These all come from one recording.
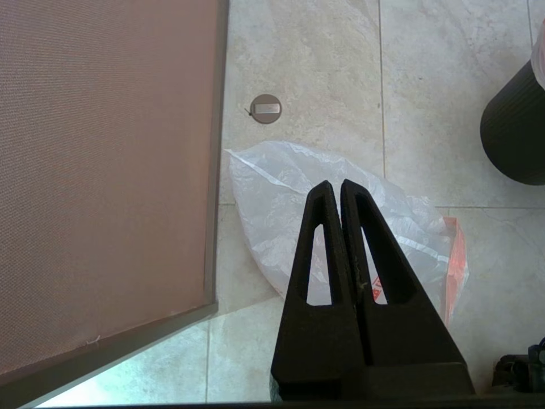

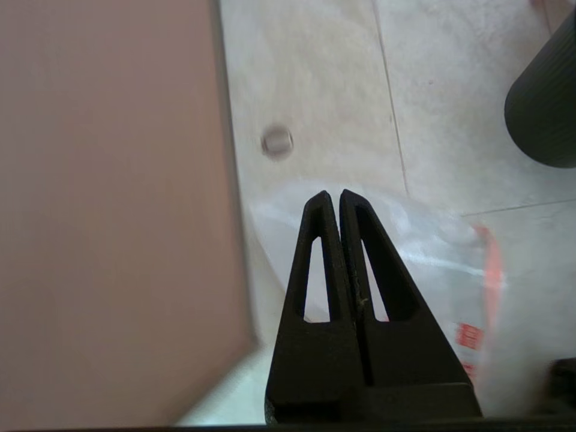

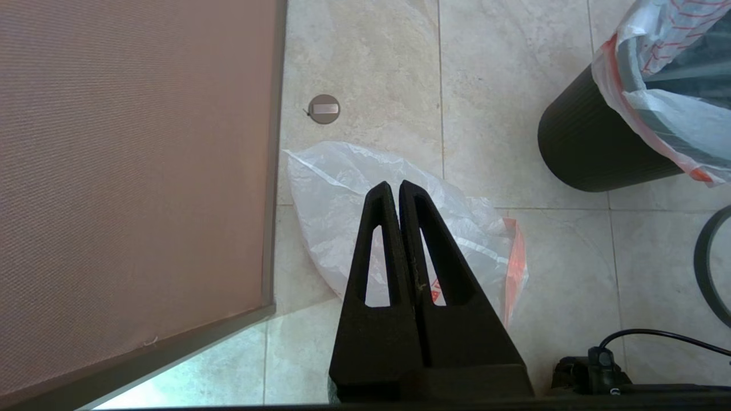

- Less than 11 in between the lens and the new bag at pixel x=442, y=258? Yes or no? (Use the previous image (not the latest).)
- no
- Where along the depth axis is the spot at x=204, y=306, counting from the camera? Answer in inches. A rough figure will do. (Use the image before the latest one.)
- 20 in
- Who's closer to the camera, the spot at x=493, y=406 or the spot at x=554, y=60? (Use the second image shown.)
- the spot at x=554, y=60
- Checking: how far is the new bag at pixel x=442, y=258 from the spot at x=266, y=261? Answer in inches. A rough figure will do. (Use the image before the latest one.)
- 12 in
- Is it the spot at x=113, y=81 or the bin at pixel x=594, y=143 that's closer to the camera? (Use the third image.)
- the spot at x=113, y=81
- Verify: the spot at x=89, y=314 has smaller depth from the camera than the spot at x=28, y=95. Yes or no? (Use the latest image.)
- no
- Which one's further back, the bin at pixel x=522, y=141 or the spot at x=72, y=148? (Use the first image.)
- the bin at pixel x=522, y=141
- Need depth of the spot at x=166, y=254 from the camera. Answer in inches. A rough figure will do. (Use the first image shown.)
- 18 in
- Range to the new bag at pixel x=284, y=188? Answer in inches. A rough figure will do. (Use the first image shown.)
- 21 in
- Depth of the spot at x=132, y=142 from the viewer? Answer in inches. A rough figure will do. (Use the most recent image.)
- 11 in
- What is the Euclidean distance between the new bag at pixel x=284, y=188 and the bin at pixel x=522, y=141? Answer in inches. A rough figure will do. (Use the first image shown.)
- 16 in
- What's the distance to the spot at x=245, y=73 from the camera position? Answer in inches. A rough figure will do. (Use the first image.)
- 29 in
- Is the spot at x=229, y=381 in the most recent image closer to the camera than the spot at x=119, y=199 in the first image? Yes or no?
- no
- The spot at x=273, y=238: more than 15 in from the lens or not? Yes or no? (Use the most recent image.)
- yes
